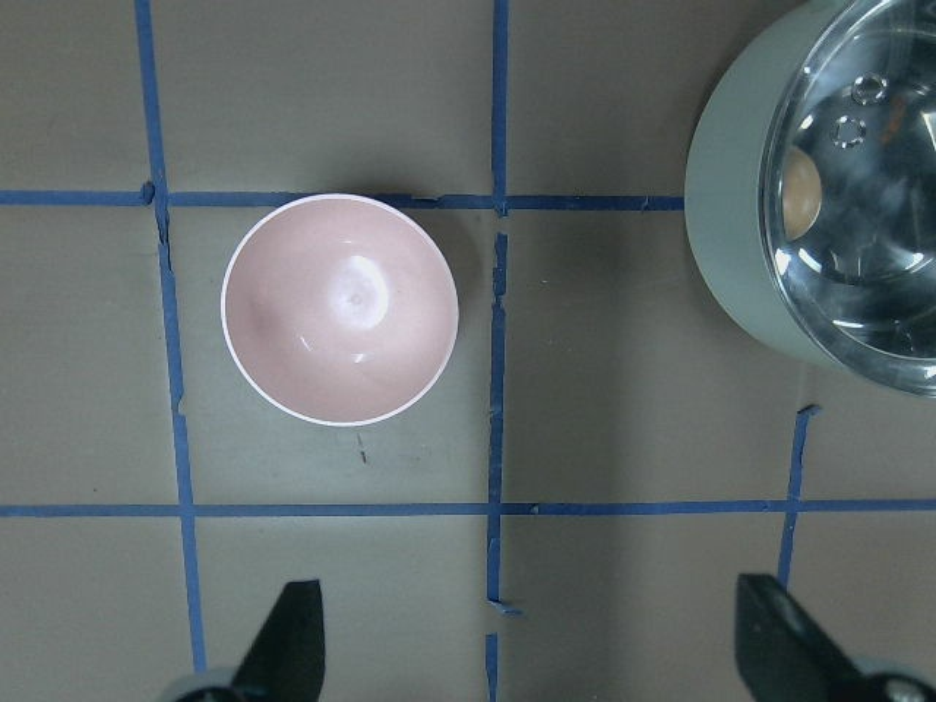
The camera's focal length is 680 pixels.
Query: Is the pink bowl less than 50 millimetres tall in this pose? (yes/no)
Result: No
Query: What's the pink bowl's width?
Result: 149 millimetres
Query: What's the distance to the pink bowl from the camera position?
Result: 489 millimetres
